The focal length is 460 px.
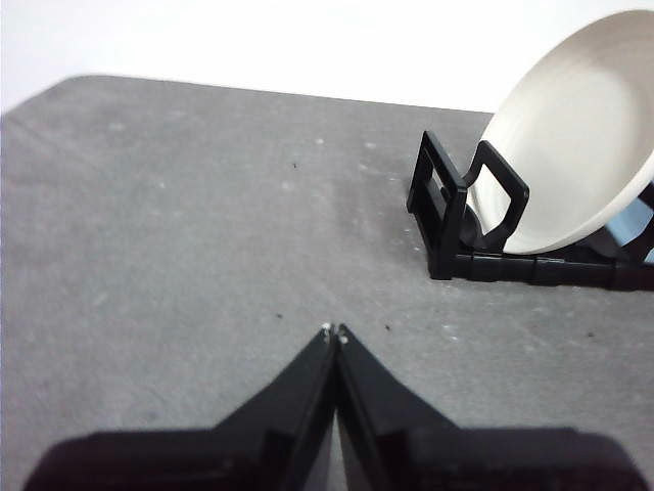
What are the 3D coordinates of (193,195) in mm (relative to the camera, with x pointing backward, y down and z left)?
(-425, -46, 129)

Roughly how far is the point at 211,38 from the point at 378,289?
0.54 metres

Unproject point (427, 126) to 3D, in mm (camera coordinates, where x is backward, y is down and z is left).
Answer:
(-673, -174, -135)

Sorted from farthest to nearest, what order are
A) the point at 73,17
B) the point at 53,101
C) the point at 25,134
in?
the point at 73,17 → the point at 53,101 → the point at 25,134

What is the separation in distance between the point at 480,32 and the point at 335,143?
32.4cm

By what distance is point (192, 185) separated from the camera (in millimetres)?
440

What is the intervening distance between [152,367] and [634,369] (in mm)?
299

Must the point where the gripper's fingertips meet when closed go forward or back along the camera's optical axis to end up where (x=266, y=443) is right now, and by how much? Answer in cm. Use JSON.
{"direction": "back", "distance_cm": 7.7}

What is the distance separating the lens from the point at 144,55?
70.2cm

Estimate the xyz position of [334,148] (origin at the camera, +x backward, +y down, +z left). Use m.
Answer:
(-0.565, -0.119, 0.000)

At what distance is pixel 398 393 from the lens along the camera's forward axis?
91mm

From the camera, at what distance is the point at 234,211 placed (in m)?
0.41

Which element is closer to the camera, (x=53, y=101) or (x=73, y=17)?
(x=53, y=101)

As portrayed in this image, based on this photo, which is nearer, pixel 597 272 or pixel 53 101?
pixel 597 272

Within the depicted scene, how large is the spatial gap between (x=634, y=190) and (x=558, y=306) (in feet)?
0.34

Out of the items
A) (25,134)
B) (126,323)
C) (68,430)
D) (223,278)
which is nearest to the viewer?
(68,430)

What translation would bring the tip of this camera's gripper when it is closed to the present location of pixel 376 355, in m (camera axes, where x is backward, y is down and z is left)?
(-0.157, 0.041, -0.026)

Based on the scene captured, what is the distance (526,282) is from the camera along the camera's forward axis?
0.37m

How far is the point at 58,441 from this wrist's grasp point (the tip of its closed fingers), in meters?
0.17

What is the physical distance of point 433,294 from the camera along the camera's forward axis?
0.35 meters

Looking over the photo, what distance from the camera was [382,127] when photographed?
64.7cm

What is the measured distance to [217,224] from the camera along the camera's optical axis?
15.34 inches

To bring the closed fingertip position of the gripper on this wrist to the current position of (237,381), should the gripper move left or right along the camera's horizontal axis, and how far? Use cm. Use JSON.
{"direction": "left", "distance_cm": 5.4}

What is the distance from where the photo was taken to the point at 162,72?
717mm

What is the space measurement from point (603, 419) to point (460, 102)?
1.991ft

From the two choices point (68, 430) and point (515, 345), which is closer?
point (68, 430)

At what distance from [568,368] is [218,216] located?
29.0 cm
